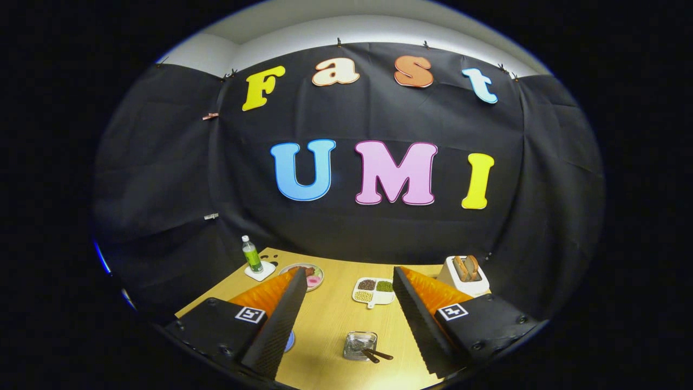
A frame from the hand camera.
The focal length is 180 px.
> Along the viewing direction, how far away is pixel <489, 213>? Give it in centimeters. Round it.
Approximately 71 centimeters.
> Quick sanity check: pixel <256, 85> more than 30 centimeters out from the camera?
yes
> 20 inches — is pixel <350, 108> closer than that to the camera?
no
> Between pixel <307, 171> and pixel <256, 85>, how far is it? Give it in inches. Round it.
roughly 29 inches
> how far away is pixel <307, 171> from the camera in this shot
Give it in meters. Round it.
Somewhere near 0.82 meters.
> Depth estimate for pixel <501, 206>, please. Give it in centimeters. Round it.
Looks like 69 centimeters.
